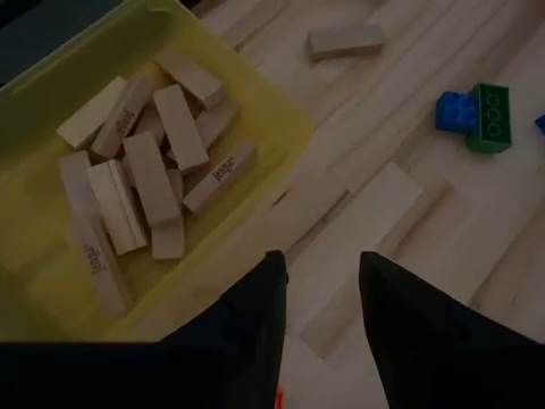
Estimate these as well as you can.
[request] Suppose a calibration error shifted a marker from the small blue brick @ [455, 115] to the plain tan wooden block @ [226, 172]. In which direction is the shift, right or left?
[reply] left
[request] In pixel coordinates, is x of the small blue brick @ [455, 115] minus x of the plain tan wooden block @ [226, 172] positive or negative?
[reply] positive
